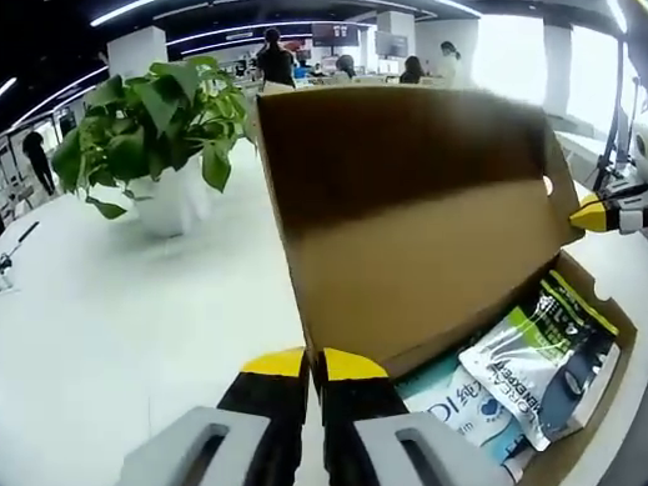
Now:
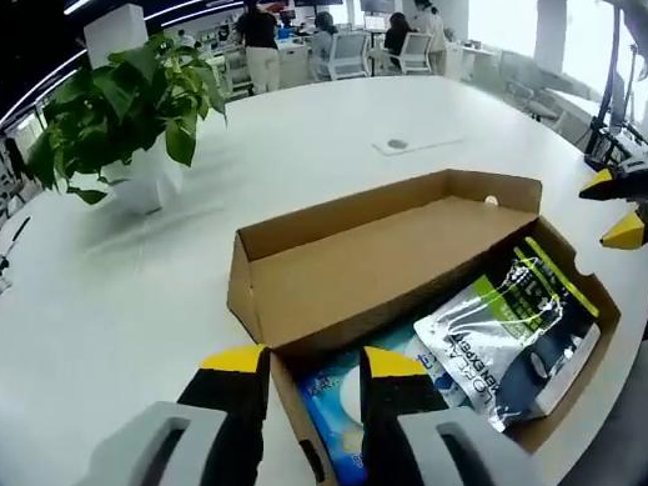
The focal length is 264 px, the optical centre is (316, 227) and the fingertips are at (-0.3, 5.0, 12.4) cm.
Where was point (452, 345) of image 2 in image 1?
[495, 373]
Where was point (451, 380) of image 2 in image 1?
[497, 405]
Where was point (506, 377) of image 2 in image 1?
[546, 397]
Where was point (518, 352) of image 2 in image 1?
[554, 373]
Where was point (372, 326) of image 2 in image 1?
[420, 362]
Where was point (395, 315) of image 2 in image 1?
[439, 350]
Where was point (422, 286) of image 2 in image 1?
[462, 323]
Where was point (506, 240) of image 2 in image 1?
[534, 275]
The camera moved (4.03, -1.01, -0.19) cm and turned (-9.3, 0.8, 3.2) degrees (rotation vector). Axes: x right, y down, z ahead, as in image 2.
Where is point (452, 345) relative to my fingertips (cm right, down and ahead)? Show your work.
In image 1: (495, 373)
Lens distortion: too large to triangulate
Depth by eye ≈ 17.2 cm
Right of the camera ≈ 10.7 cm
Down from the camera ≈ 9.2 cm
Offset = (right, down, depth) − fingertips = (10.7, 9.2, 17.2) − (-0.3, 5.0, 12.4) = (11.0, 4.2, 4.8) cm
Between the fingers? no
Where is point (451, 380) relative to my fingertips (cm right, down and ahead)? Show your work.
In image 1: (497, 405)
Lens distortion: too large to triangulate
Depth by eye ≈ 15.6 cm
Right of the camera ≈ 10.2 cm
Down from the camera ≈ 11.5 cm
Offset = (right, down, depth) − fingertips = (10.2, 11.5, 15.6) − (-0.3, 5.0, 12.4) = (10.5, 6.5, 3.2) cm
Between the fingers? no
